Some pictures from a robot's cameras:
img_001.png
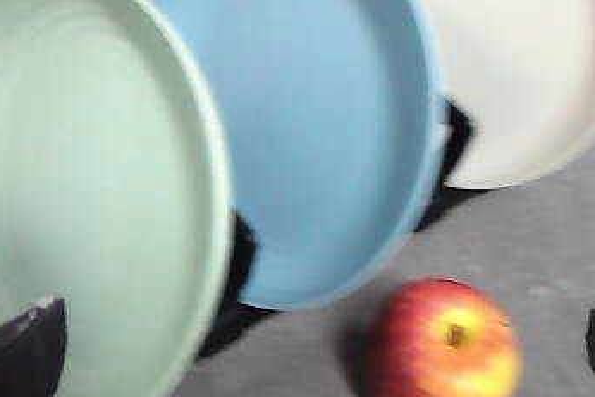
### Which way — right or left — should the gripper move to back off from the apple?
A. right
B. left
B. left

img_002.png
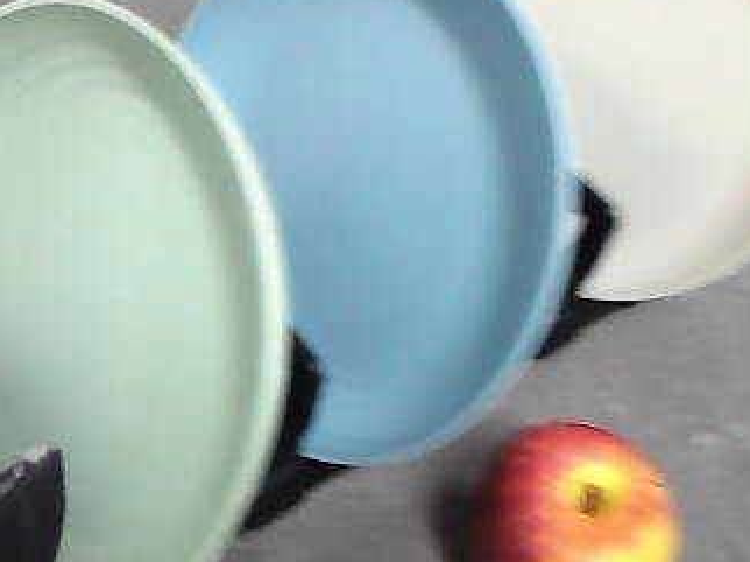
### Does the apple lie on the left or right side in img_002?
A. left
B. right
B. right

